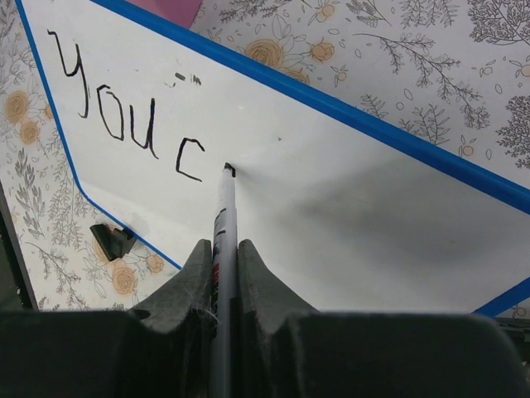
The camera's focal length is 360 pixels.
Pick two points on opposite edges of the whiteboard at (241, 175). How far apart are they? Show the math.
Physical size ≈ 29.4 cm
Opposite edges: (44, 84), (515, 303)
Size in the image = √((515 − 44)² + (303 − 84)²) = 519 px
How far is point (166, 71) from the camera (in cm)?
17.5
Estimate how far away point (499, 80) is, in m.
0.274
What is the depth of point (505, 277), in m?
0.136
